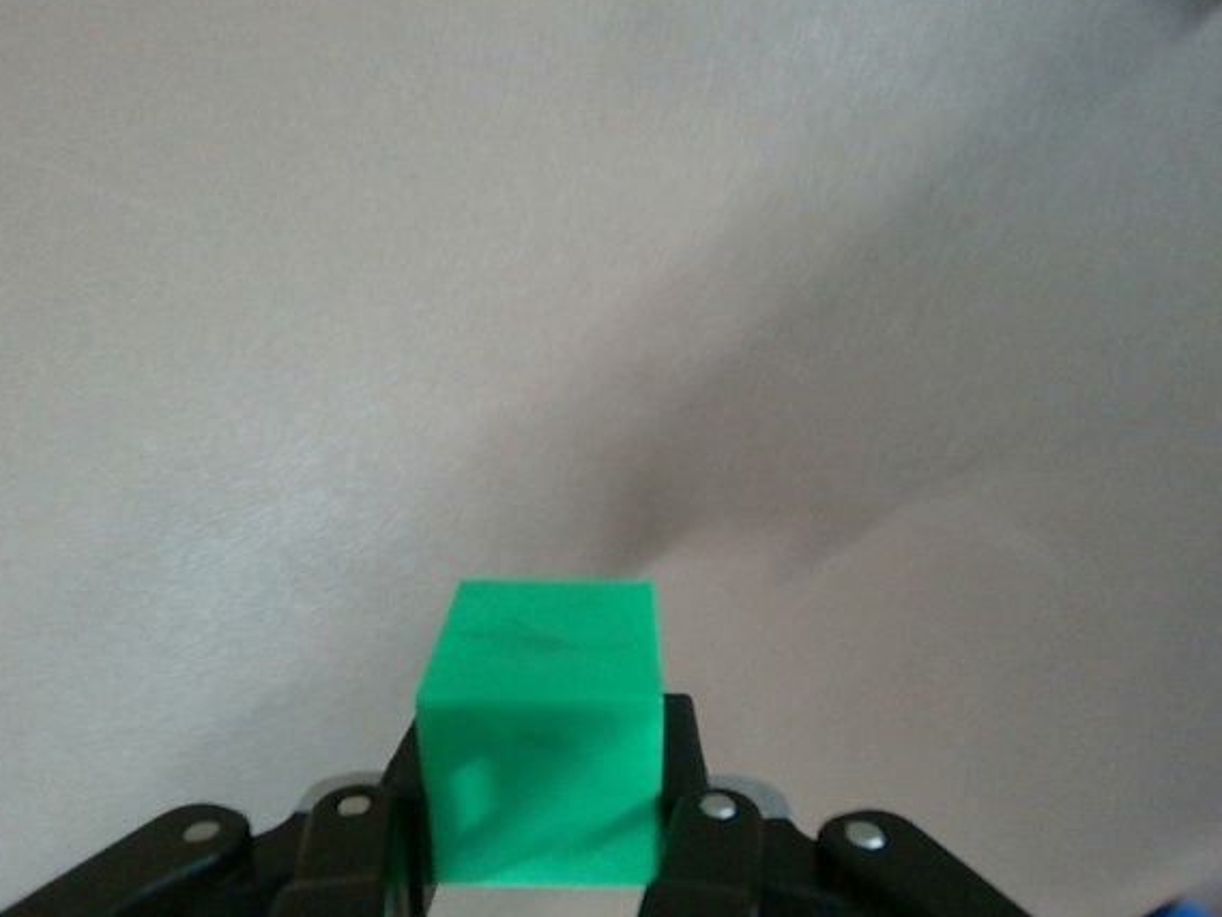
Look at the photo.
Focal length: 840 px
Prompt: Estimate depth: the green cube. I need it in inches. A rough figure will do.
Response: Its depth is about 5 inches.

Prompt: Does the green cube fit in 2.3 inches of space side to side? Answer yes or no.
Response: yes

